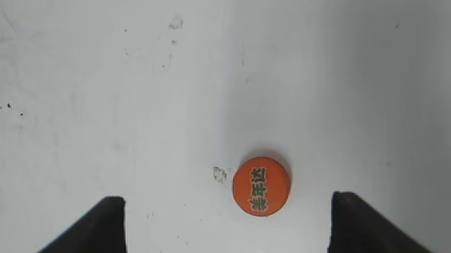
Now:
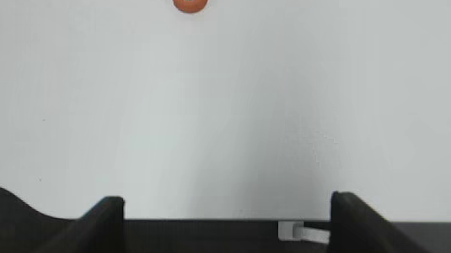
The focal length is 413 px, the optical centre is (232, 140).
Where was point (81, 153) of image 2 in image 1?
out of view
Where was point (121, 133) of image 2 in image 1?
out of view
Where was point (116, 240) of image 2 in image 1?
on the gripper
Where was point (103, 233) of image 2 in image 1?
on the gripper
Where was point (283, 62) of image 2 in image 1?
out of view
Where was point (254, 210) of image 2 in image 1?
out of view
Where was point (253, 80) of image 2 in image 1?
out of view
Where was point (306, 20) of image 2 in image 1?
out of view
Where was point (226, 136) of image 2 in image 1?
out of view
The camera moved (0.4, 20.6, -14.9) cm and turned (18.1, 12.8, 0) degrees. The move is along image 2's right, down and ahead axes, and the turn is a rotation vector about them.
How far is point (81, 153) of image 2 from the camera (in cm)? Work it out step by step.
In image 1: out of view, so can't triangulate
Depth ≈ 31.1 cm
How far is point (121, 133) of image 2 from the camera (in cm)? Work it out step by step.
In image 1: out of view, so can't triangulate
Depth ≈ 31.6 cm
